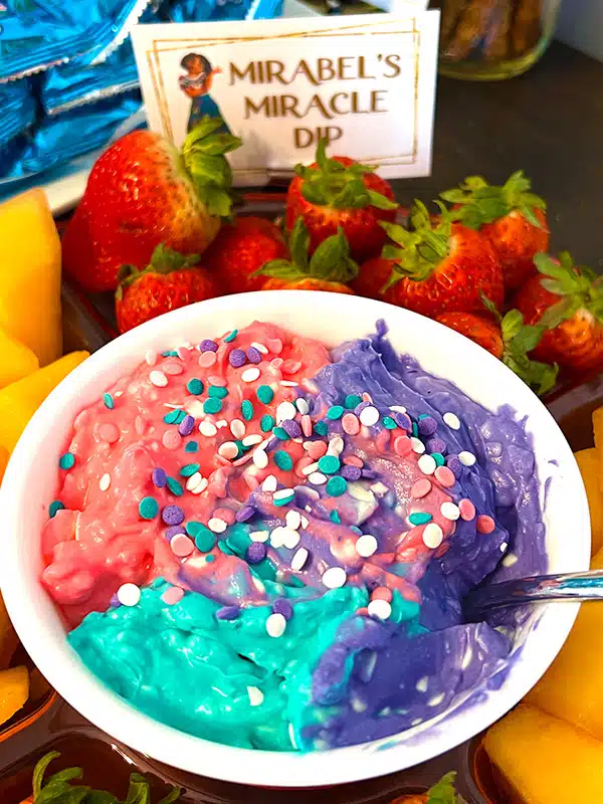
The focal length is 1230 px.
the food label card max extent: 86 millimeters
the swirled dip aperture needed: 115 millimeters
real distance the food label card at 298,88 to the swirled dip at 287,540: 148 millimeters
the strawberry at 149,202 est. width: 37 millimeters
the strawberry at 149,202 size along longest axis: 60 millimeters
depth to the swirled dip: 282 millimeters
